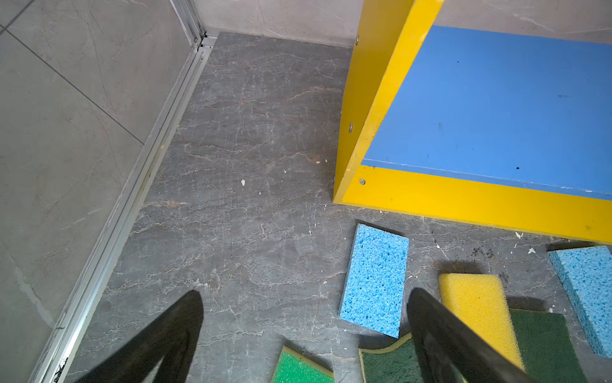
Prompt: Answer right or left: which side of the plain yellow rectangular foam sponge at (472, 296) is the gripper on in the image?
Response: left

Prompt: The light blue sponge at (373, 296) needs to end up where the bright green sponge at (296, 369) is; how far left/right, up/down and forward/back should it go by the camera's axes?
Response: left: 10.1cm, down: 6.4cm, back: 3.4cm

Prompt: The bright green sponge at (296, 369) is the goal: which vertical direction on screen gets the plain yellow rectangular foam sponge at (472, 296) there?
Response: down

